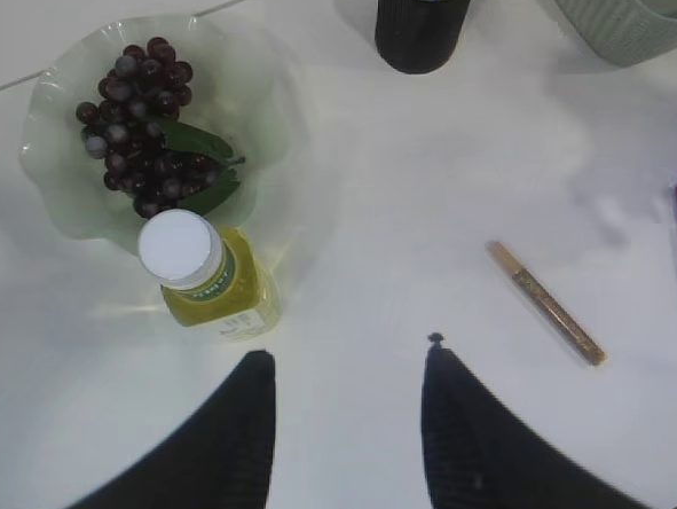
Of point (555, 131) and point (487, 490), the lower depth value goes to point (487, 490).
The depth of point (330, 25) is 56 cm.
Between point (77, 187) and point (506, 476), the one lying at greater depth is point (77, 187).
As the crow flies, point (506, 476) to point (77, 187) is 48 cm.
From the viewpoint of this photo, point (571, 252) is 50 cm away.
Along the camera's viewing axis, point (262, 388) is 10 cm out.
